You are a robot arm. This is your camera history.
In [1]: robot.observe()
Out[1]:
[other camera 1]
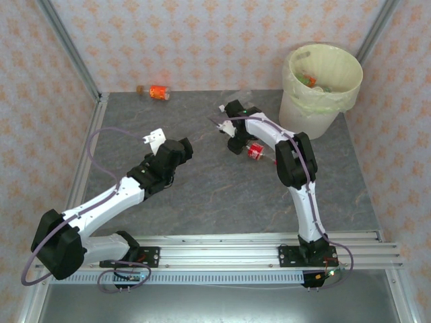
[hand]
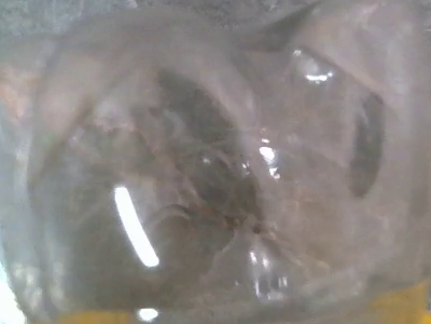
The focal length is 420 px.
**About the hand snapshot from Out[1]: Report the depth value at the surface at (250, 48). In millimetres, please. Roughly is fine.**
Roughly 90mm

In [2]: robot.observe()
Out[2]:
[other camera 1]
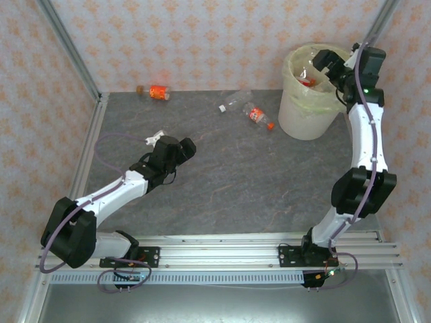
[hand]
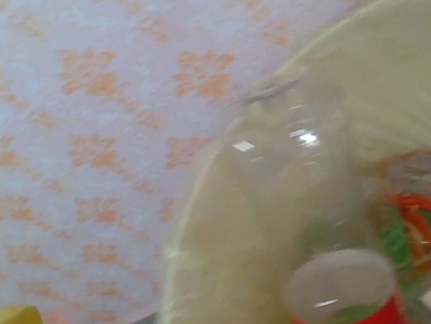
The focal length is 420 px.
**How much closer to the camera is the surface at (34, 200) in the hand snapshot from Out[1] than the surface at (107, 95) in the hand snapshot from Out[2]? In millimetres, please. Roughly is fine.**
282mm

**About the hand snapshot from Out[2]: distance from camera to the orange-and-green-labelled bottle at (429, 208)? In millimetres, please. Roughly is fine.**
Roughly 266mm

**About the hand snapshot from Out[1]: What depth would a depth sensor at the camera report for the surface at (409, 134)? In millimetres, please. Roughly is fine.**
Roughly 99mm

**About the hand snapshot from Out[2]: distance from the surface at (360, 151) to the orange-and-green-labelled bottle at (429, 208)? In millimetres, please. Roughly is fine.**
Roughly 68mm

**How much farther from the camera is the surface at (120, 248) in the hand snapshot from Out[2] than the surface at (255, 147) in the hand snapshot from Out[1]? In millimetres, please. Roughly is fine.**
456mm

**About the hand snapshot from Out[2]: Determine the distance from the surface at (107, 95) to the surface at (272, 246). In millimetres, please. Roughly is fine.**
Roughly 197mm

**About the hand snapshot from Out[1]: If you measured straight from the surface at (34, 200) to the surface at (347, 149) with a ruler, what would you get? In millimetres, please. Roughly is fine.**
Roughly 70mm

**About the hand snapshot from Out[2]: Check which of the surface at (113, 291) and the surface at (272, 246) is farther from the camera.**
The surface at (113, 291)

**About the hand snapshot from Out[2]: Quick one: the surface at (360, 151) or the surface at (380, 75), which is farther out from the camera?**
The surface at (360, 151)

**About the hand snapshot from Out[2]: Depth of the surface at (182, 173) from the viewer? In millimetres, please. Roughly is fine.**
Roughly 446mm

